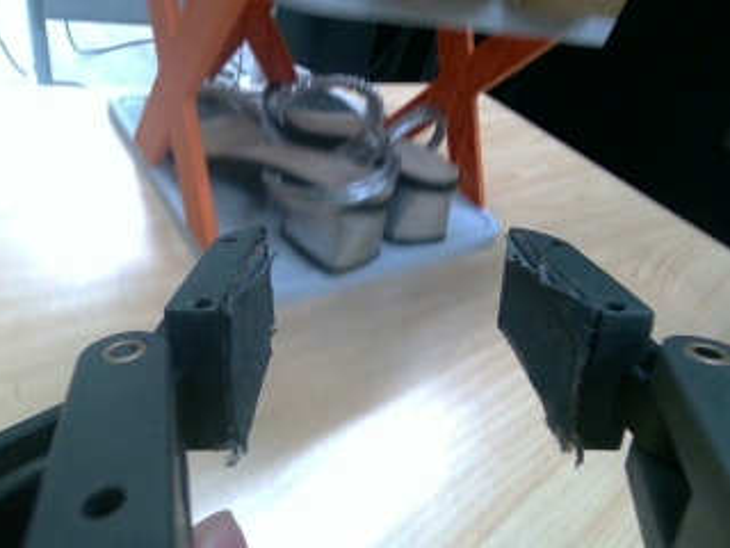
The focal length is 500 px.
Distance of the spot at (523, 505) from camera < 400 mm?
Yes.
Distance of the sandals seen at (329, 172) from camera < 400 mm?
Yes.
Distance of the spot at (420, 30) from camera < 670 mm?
No.
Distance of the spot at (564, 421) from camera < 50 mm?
No.
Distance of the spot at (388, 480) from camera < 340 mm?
Yes.
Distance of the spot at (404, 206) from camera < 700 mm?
Yes.
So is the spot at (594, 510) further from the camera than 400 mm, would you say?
No.
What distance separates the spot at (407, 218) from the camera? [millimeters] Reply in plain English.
The spot at (407, 218) is at a depth of 334 mm.
